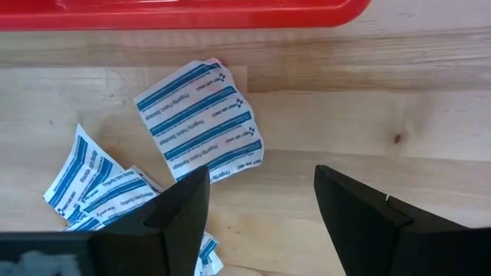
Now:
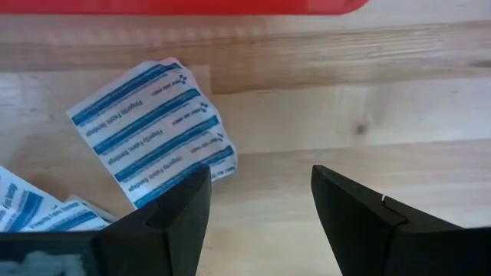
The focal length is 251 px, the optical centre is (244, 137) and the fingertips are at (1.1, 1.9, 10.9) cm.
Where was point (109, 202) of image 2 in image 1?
[158, 174]
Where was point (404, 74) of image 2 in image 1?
[454, 83]
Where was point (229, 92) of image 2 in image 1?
[262, 91]
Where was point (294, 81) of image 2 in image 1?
[327, 84]
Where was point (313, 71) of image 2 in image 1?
[346, 75]
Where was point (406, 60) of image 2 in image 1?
[456, 68]
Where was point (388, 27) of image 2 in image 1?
[436, 31]
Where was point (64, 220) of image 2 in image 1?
[124, 183]
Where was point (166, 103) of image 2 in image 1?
[207, 97]
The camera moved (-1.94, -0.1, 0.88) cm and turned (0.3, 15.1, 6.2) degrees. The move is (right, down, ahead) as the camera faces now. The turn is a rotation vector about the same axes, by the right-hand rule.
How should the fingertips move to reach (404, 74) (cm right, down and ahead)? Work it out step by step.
Match in image 1: (454, 83)
Lens distortion: small
With the camera's turn undone = (454, 83) rotated by (-0.3, -15.1, -6.2) degrees = (355, 77)
Shift in x = 355 − 404 = -49 px
Pixels from centre = 355 − 244 = 111 px
Depth = (focal length × move right − pixels from centre × move ahead) ÷ shift = (251 × (-1.94) − 111 × 0.88) ÷ (-49) = (-486.94 − 97.68) ÷ (-49) = -584.62 ÷ (-49) = 11.9 cm
Right of the camera = (x − centre x) × depth ÷ focal length = (404 − 244) × 11.9 ÷ 251 = 7.6 cm
Down from the camera = (y − centre y) × depth ÷ focal length = (74 − 137) × 11.9 ÷ 251 = -3.0 cm
From the fingertips = (right, down, depth) − fingertips = (7.6, -3.0, 11.9) − (1.1, 1.9, 10.9) = (6.5, -4.9, 1.0) cm
Between the fingers? no
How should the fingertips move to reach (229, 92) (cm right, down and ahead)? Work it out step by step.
Match in image 1: (262, 91)
Lens distortion: small
With the camera's turn undone = (262, 91) rotated by (-0.3, -15.1, -6.2) degrees = (190, 93)
Shift in x = 190 − 229 = -39 px
Pixels from centre = 190 − 244 = -54 px
Depth = (focal length × move right − pixels from centre × move ahead) ÷ shift = (251 × (-1.94) − (-54) × 0.88) ÷ (-39) = (-486.94 − (-47.52)) ÷ (-39) = -439.42 ÷ (-39) = 11.3 cm
Right of the camera = (x − centre x) × depth ÷ focal length = (229 − 244) × 11.3 ÷ 251 = -0.7 cm
Down from the camera = (y − centre y) × depth ÷ focal length = (92 − 137) × 11.3 ÷ 251 = -2.0 cm
From the fingertips = (right, down, depth) − fingertips = (-0.7, -2.0, 11.3) − (1.1, 1.9, 10.9) = (-1.8, -3.9, 0.4) cm
Between the fingers? no
